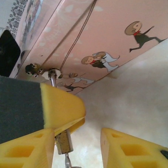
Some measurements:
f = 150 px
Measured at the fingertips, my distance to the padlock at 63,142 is 0.025 meters.
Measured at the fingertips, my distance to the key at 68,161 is 0.042 meters.
